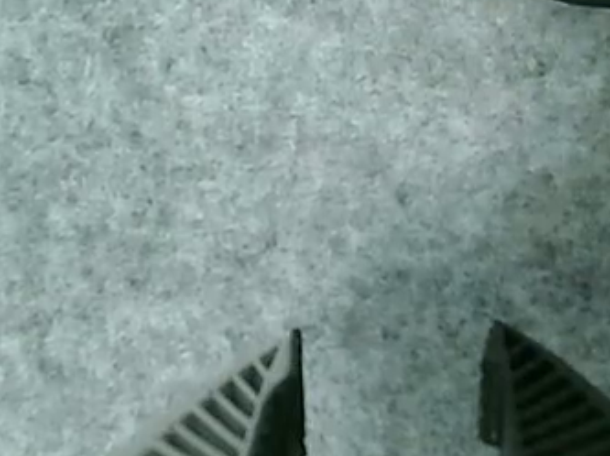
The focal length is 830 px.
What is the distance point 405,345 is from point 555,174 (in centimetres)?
3.9

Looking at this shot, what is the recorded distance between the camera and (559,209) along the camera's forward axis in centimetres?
13.7

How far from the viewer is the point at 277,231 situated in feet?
0.478

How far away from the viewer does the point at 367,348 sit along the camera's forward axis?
0.144 meters

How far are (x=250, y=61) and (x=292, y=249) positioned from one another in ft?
0.110

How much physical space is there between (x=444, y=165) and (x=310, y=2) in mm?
36

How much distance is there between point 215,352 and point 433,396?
0.127 feet

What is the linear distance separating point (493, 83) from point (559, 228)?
0.027 metres

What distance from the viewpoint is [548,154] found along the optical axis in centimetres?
13.7

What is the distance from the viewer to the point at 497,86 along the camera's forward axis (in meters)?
0.138

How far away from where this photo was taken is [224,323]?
5.84 inches

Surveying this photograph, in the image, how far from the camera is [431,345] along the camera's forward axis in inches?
5.61

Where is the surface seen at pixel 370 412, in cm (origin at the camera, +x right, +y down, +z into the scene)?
(1.1, 3.2, 14.5)

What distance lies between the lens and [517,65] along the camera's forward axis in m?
0.137

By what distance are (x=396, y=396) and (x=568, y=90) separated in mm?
60

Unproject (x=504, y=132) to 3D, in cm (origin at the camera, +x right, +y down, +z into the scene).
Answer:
(3.4, -1.6, 13.8)

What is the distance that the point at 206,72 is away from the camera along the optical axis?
0.480ft

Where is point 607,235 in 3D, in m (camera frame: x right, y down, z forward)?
(0.051, 0.001, 0.136)
